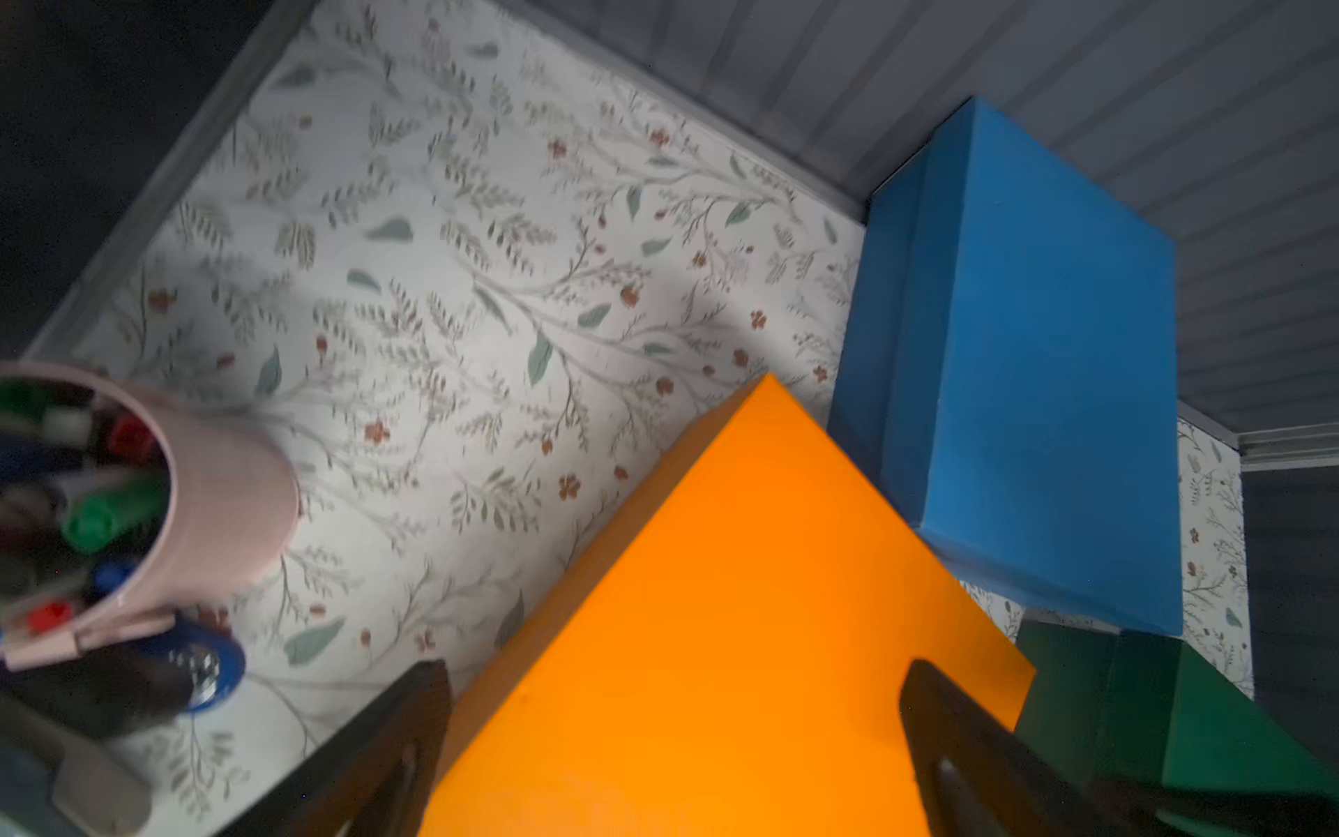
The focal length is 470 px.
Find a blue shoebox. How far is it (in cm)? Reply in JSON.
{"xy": [1006, 396], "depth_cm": 32.7}
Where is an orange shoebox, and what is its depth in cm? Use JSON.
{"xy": [685, 702], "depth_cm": 22.8}
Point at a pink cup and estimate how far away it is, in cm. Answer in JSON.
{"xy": [230, 521], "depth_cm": 21.5}
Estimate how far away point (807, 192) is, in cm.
46.1
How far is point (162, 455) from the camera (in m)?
0.189
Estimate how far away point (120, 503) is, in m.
0.159
